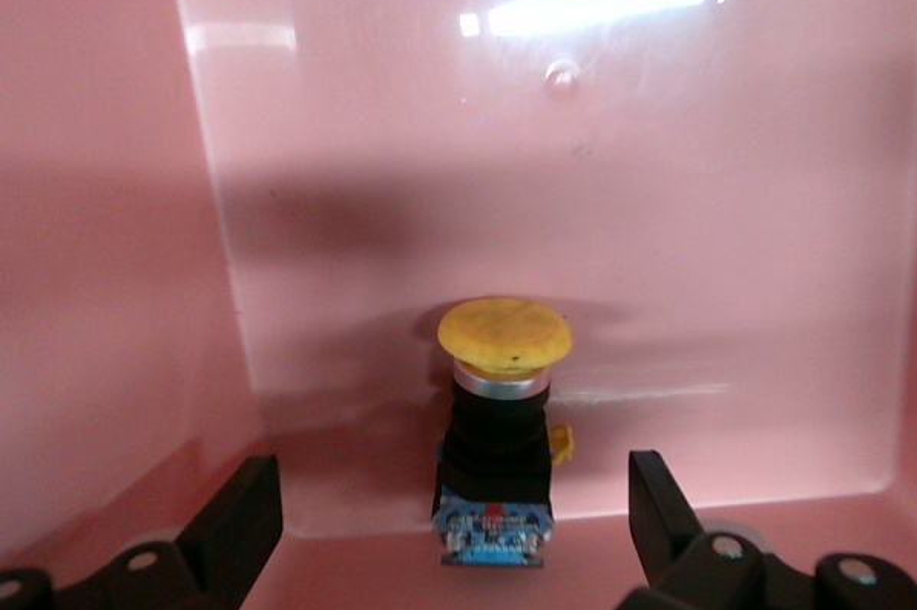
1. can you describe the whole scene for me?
a push-button switch with a yellow mushroom-shaped cap, a black body and a blue base sits inside a shiny pink bin. two black gripper fingers poke in at the bottom left and right, on either side of it. light reflects off the bin near the top of the view.
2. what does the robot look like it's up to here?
reaching to pick an item from a bin
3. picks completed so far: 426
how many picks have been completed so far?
426 picks have been completed so far.
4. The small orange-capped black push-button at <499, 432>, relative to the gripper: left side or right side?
right
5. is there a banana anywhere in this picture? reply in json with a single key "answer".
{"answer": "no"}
